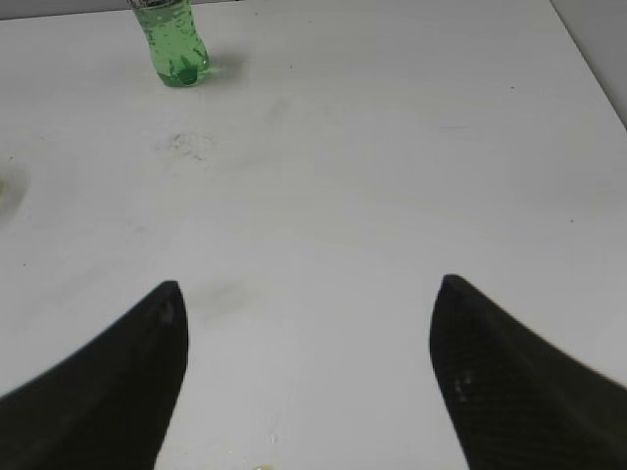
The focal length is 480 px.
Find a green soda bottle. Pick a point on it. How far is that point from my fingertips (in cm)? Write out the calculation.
Where the fingertips would meet: at (311, 317), depth ≈ 12.1 cm
Green soda bottle: at (179, 56), depth ≈ 51.1 cm
Forward = object depth - fingertip depth = 51.1 - 12.1 = 39.0 cm
Right of the fingertips ≈ -14.3 cm
Down from the fingertips ≈ -19.6 cm
Straight-line distance = √(forward² + right² + down²) = √(39.0² + (-14.3)² + (-19.6)²) = 45.9 cm
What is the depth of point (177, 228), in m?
0.423
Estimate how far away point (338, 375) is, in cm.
34.0
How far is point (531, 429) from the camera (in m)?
0.076
